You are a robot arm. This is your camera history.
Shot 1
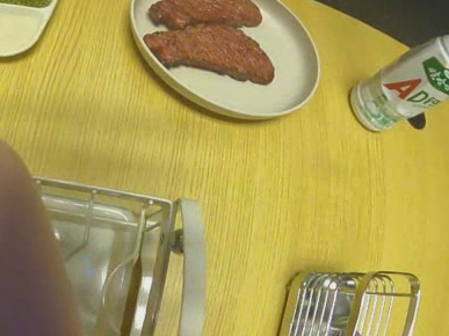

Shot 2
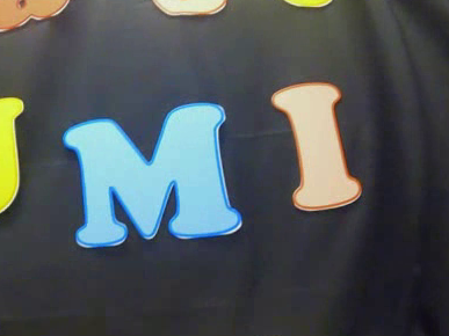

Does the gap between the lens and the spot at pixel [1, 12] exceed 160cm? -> No.
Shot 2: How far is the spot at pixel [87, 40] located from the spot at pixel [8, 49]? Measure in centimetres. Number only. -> 19.4
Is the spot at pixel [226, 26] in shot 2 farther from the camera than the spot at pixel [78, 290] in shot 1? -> Yes.
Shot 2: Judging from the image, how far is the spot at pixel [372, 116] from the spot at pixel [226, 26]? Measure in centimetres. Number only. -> 42.0
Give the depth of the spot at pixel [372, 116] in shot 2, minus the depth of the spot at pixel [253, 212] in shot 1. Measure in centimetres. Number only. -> 55.5
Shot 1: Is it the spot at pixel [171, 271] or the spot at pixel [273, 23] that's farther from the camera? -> spot at pixel [273, 23]
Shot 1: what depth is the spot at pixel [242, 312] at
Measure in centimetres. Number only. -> 30.3
